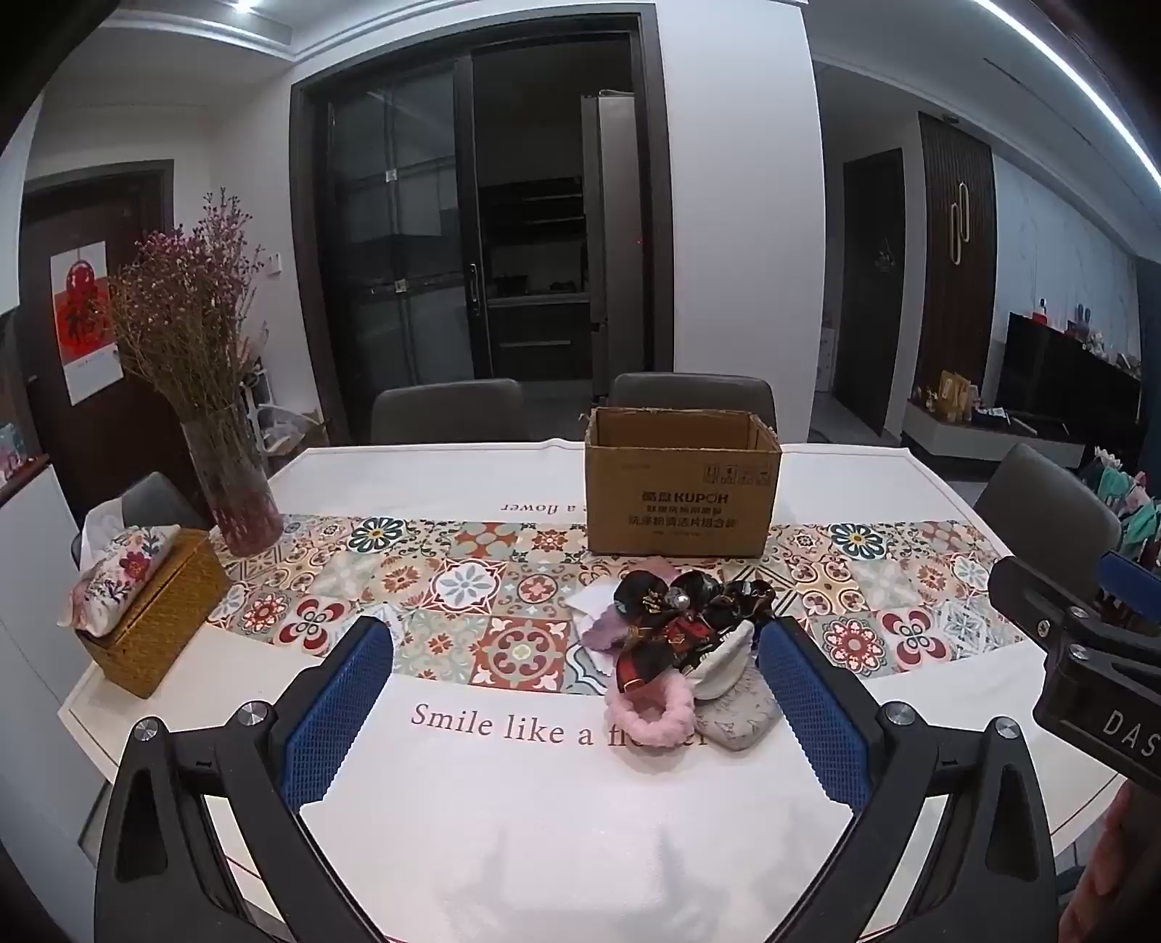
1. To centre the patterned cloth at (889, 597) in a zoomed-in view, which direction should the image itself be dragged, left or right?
Left
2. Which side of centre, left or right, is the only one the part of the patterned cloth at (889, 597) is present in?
Right
